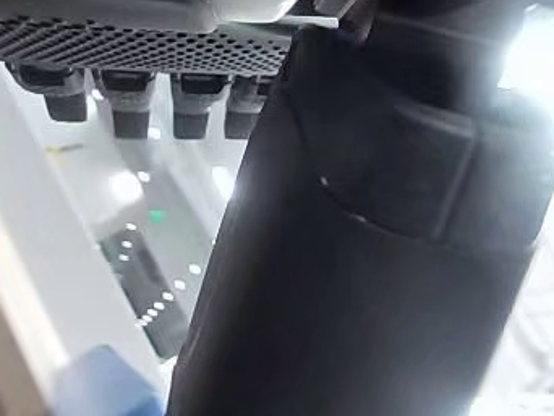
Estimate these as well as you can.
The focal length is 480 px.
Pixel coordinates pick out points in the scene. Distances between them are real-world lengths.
**Could you work out the distance between pixel (409, 246) and pixel (258, 188)?**
1.6 centimeters

**Distance of pixel (415, 348) from the lens?
A. 8.2 centimeters
B. 5.0 centimeters**
B.

**how far away is pixel (195, 107) from the camera in this shot
A. 14.2 centimeters
B. 4.1 centimeters
C. 7.7 centimeters
D. 26.2 centimeters**
A.

**closest to cam between pixel (132, 122) and pixel (409, 246)?
A. pixel (132, 122)
B. pixel (409, 246)**
B.

**does pixel (258, 188) sit further than 3 centimeters away from the lens
A. No
B. Yes**
B.

